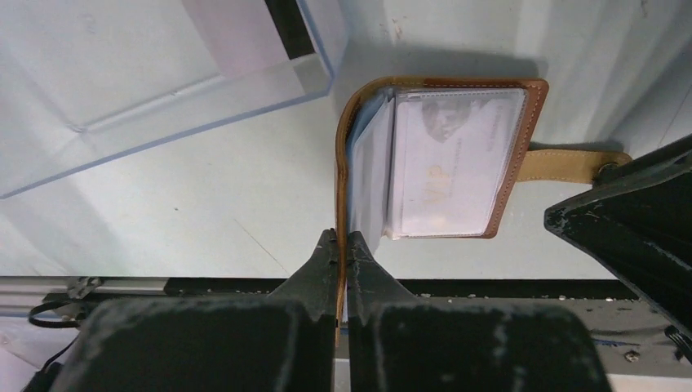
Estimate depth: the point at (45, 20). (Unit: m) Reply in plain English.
About 0.180 m from the camera.

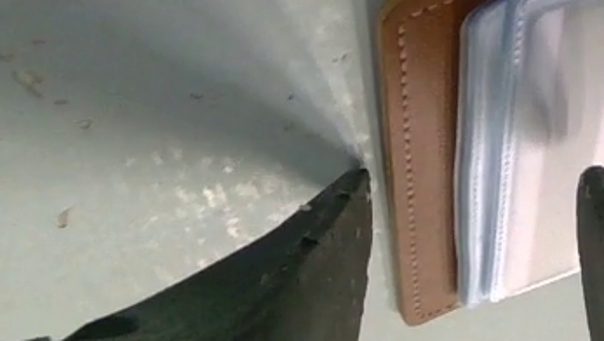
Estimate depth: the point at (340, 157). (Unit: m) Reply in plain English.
About 0.147 m from the camera.

